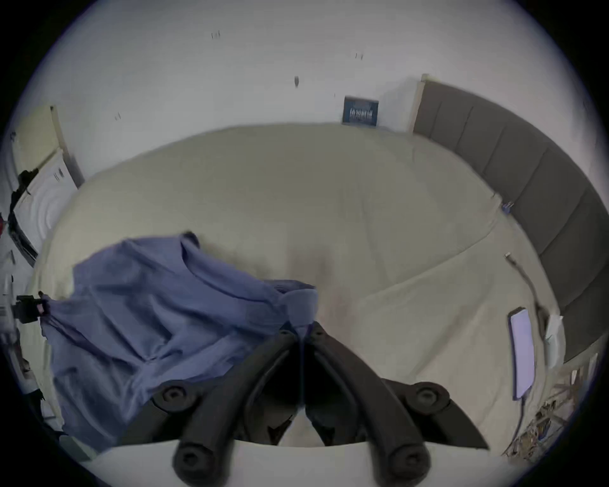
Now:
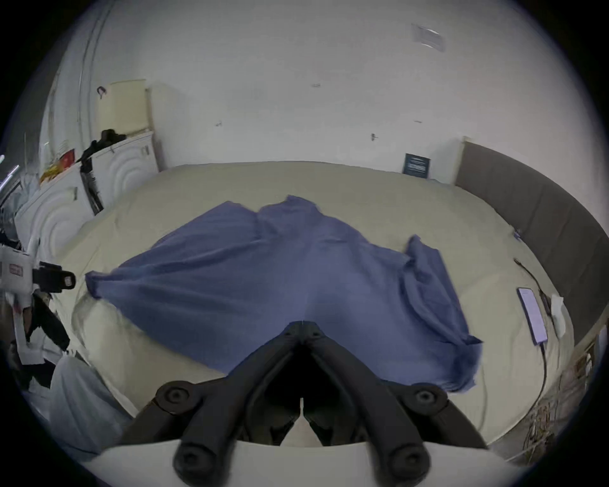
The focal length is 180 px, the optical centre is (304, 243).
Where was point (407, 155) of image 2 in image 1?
[347, 99]
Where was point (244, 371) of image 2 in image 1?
on the gripper
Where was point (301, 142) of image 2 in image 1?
[206, 108]
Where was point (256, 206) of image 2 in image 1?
[112, 237]
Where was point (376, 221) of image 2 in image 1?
[253, 229]
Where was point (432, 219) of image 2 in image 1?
[373, 198]
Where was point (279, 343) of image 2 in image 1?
on the gripper
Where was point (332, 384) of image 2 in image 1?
on the gripper
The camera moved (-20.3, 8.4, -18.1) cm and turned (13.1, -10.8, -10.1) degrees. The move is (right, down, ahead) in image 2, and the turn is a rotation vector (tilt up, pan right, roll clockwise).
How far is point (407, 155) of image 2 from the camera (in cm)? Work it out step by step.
Match in image 1: (347, 99)
Lens distortion: too large to triangulate
Estimated depth ≈ 90.2 cm
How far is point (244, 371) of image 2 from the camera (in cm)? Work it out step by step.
Match in image 1: it moves with the camera, so can't triangulate
Estimated depth ≈ 5.8 cm
